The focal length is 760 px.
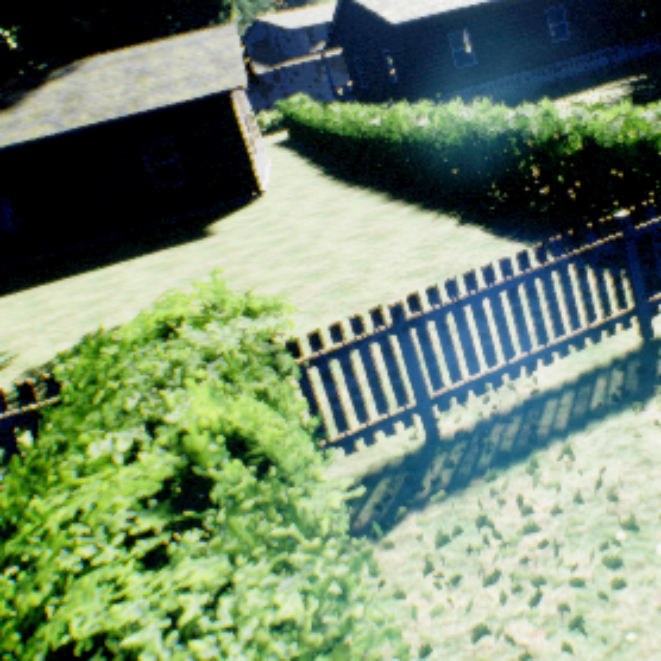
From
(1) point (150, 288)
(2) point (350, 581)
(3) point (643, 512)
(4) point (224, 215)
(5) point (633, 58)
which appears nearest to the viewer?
(2) point (350, 581)

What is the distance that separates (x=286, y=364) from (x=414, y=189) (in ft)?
49.4

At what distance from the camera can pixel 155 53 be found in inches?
1072

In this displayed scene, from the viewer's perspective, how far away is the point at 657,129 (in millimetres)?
9387

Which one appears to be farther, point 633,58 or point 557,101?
point 633,58

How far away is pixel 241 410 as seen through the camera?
3.77 m

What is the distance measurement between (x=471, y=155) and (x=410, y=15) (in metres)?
17.2

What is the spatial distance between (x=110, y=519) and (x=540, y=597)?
2.85 meters

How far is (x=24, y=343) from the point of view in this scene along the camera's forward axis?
52.1 ft

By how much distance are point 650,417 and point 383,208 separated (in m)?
12.4

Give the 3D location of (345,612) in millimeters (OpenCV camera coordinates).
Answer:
(76, 850, 2565)

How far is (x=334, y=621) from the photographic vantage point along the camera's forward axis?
231 centimetres

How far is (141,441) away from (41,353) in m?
11.0

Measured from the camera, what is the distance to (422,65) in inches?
1236

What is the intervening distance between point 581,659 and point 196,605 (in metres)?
2.95

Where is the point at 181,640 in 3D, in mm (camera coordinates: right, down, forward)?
(-432, 955, 2756)

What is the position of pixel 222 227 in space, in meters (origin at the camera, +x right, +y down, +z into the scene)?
(-2.87, -3.02, 22.08)

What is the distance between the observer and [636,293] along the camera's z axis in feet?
24.5

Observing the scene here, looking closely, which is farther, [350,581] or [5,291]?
[5,291]

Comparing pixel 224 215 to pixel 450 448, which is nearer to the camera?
pixel 450 448

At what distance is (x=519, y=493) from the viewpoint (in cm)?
598

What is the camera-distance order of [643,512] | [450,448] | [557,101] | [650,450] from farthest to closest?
[557,101] → [450,448] → [650,450] → [643,512]

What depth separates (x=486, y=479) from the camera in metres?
6.37
